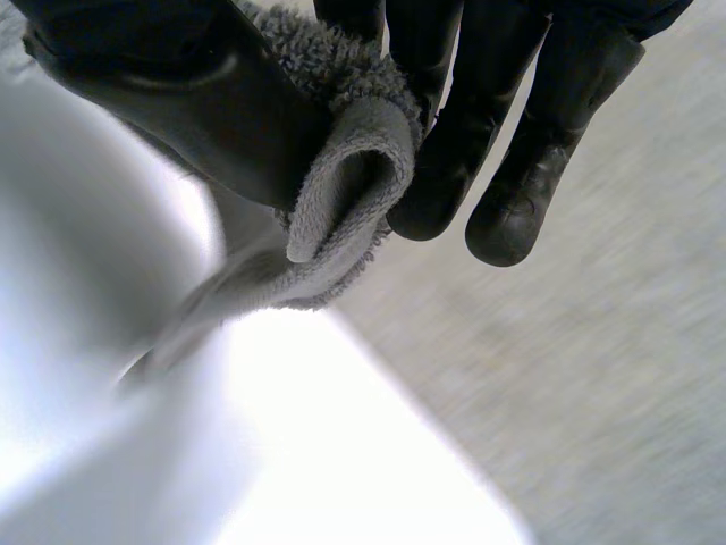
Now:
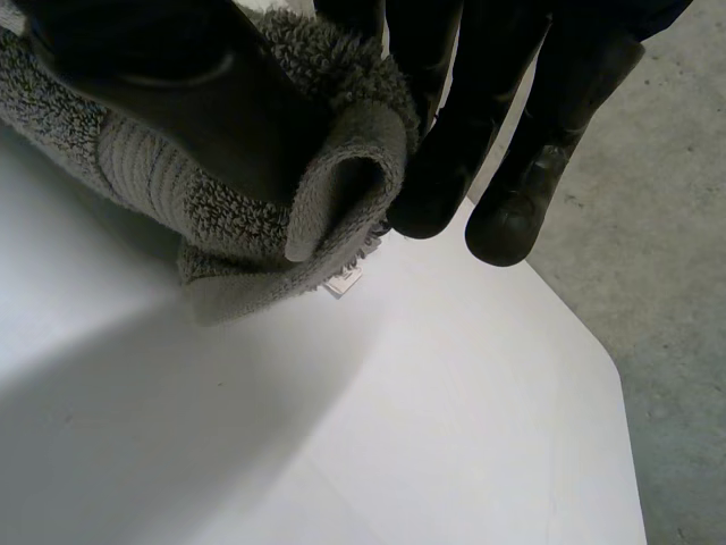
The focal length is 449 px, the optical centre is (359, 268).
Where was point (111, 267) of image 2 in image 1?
out of view
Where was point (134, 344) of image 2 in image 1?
out of view
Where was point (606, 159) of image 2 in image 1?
[502, 331]
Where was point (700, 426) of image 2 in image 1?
out of view
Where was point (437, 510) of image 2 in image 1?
out of view
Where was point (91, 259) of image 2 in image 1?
out of view
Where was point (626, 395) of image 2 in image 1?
out of view
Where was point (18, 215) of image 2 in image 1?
out of view
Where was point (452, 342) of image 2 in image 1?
out of view
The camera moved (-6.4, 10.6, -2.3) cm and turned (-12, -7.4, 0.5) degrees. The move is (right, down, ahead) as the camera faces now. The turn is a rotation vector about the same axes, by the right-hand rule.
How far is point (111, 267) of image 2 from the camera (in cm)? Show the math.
In image 1: out of view, so can't triangulate
Estimated depth ≈ 21.1 cm
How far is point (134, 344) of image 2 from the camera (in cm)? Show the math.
In image 1: out of view, so can't triangulate
Estimated depth ≈ 19.5 cm
